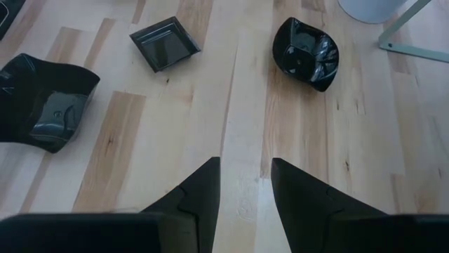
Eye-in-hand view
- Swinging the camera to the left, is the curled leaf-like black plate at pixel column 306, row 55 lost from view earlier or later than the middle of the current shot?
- earlier
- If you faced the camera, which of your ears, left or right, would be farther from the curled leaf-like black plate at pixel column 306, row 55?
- right
